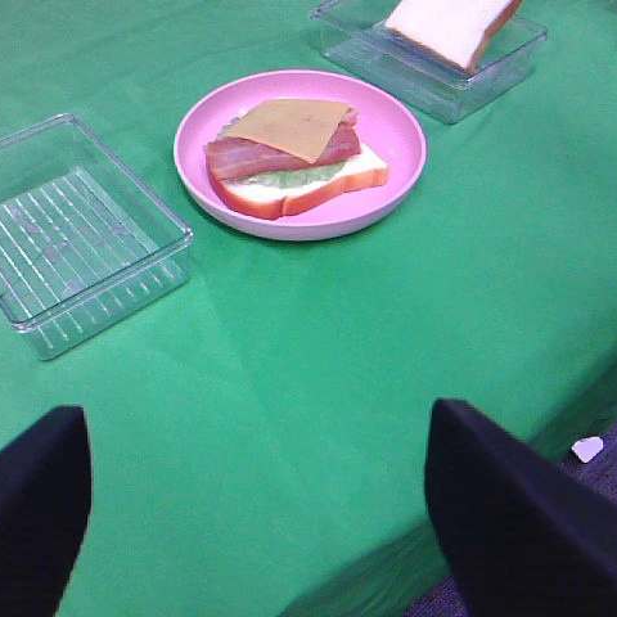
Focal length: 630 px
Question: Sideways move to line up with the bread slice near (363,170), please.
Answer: Looks like 94mm to the right.

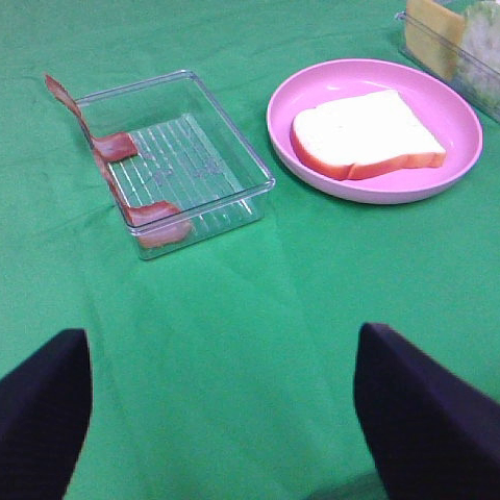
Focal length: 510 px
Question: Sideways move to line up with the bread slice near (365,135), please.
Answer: Looks like 147mm to the right.

